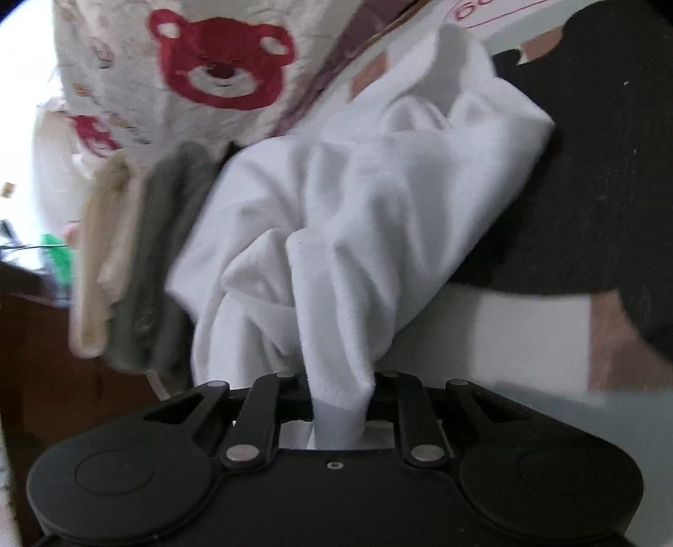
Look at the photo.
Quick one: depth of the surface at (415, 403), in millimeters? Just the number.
78
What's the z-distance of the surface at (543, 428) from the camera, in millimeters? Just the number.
61
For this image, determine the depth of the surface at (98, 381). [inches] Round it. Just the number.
22
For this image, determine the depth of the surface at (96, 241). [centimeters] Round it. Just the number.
25
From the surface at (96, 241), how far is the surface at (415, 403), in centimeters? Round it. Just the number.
33
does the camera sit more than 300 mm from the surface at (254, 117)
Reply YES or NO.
YES
